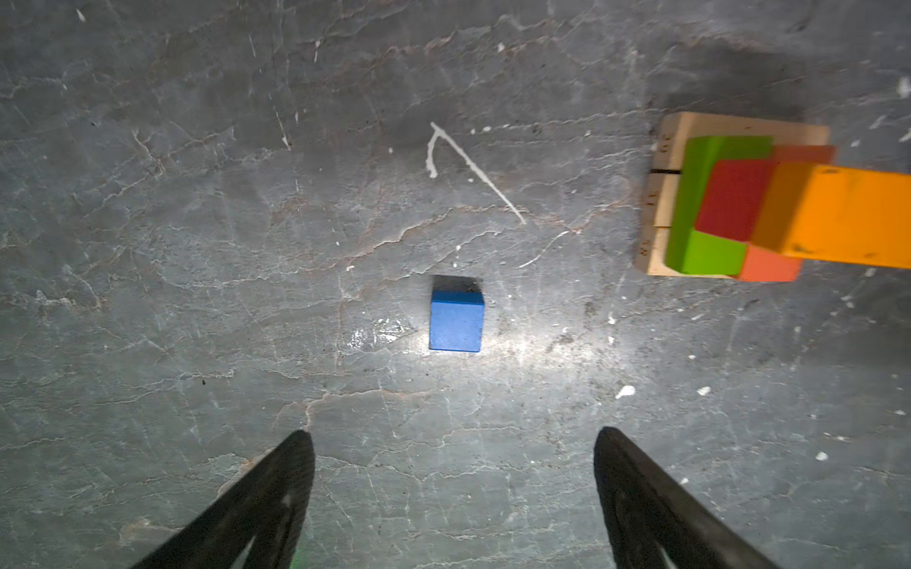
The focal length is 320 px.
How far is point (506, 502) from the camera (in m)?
0.234
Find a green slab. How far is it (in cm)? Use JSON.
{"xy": [700, 253], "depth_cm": 15.4}
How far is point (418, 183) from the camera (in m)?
0.171
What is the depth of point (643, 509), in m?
0.069
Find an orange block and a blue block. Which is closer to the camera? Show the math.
Orange block: at (833, 214), depth ≈ 10.4 cm
Blue block: at (457, 309), depth ≈ 17.5 cm
Comparison: 10.4 < 17.5
Closer to the camera: orange block
